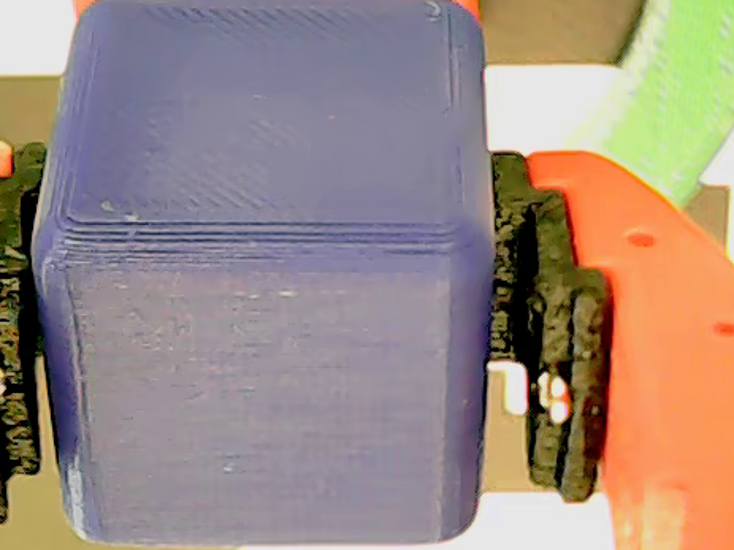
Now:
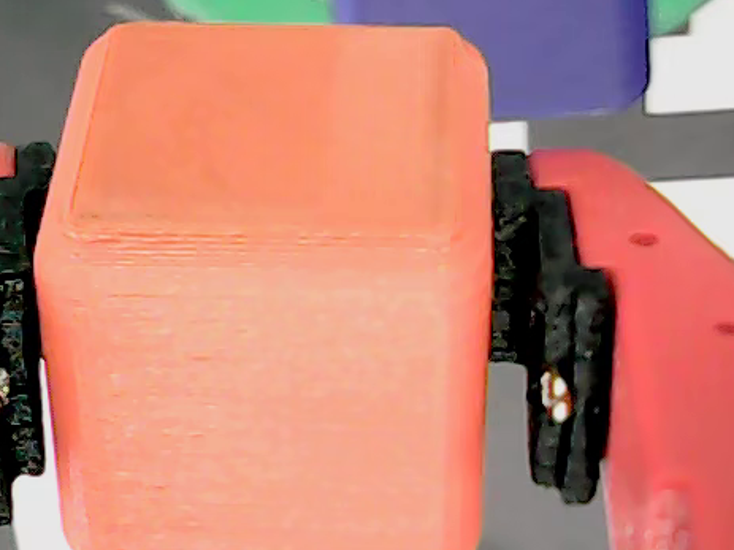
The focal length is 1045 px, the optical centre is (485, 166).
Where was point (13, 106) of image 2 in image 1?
out of view
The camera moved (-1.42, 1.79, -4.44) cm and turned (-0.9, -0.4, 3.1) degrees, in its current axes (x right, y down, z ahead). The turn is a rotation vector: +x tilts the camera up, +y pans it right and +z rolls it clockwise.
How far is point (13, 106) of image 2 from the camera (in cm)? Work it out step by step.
Same point in image 1: out of view, so can't triangulate
Depth ≈ 12.9 cm
